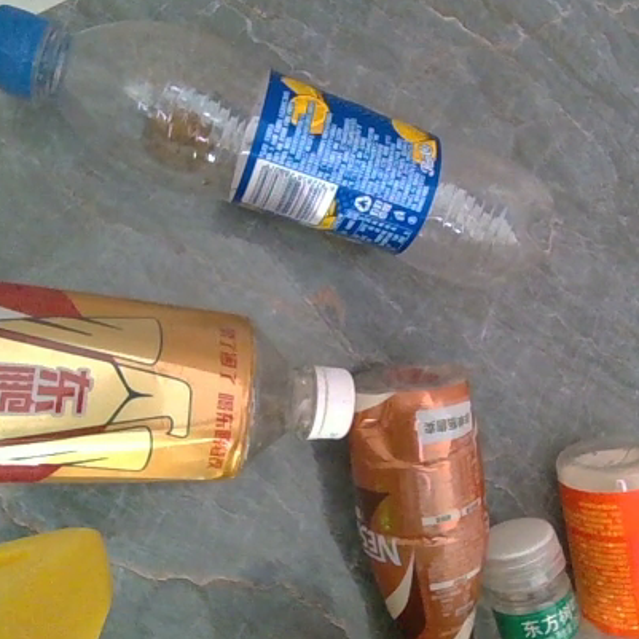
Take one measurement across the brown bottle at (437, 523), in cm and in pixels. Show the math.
Actual size ≈ 5.5 cm
Opposite edges: (359, 533), (488, 518)
Apparent size = √((488 − 359)² + (533 − 518)²) = 130 px
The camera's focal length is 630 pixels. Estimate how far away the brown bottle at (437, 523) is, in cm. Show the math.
Distance = focal length × actual size / apparent size = 630 × 5.5 / 130 = 26.7 cm
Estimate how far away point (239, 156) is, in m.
0.238
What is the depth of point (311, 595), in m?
0.288
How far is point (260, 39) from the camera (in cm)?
29.9
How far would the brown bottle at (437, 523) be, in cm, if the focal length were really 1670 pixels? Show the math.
Distance = focal length × actual size / apparent size = 1670 × 5.5 / 130 = 70.7 cm
